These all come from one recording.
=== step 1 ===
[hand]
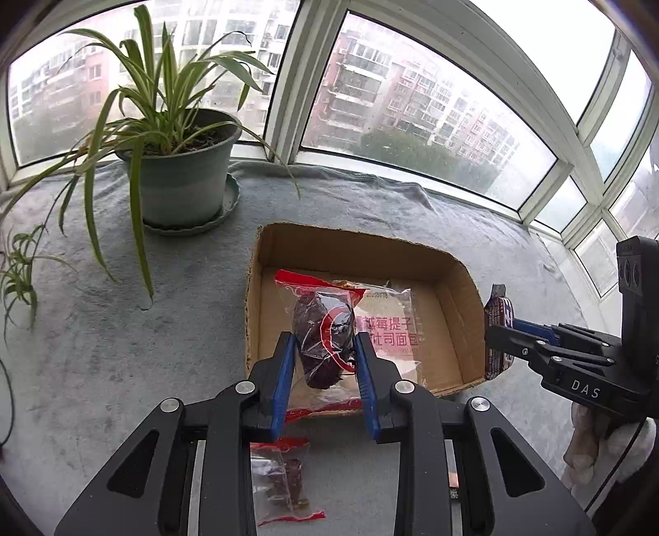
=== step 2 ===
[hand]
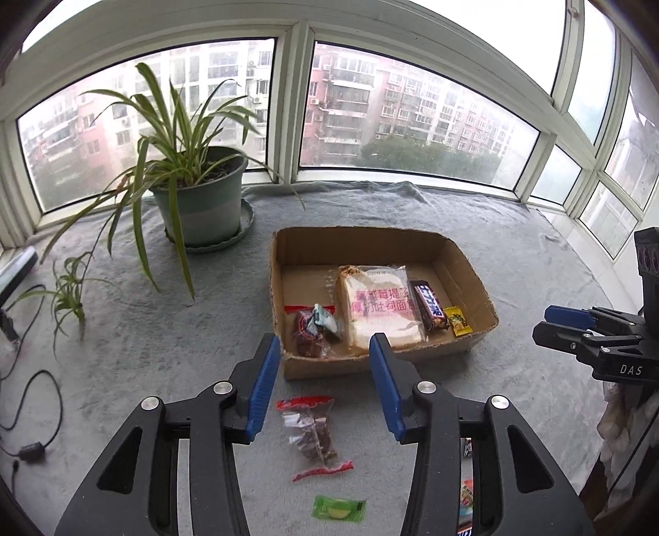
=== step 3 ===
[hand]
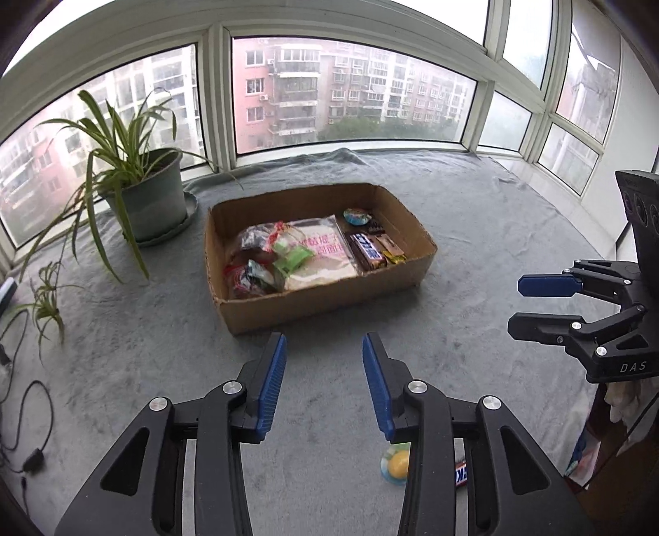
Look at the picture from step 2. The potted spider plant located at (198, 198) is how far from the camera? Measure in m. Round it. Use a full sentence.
In camera coordinates, the potted spider plant located at (198, 198) has a depth of 0.27 meters.
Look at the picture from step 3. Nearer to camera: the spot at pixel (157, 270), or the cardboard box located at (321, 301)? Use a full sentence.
Comparing how far the spot at pixel (157, 270) and the cardboard box located at (321, 301) are from the camera, the nearer is the cardboard box located at (321, 301).
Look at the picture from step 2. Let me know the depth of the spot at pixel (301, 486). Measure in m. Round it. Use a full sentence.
The camera is separated from the spot at pixel (301, 486) by 0.17 meters.
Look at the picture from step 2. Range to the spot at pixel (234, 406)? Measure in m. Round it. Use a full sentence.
The z-distance from the camera to the spot at pixel (234, 406) is 0.07 meters.
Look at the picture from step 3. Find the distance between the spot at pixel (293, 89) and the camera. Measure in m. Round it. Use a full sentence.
The scene depth at the spot at pixel (293, 89) is 0.46 meters.
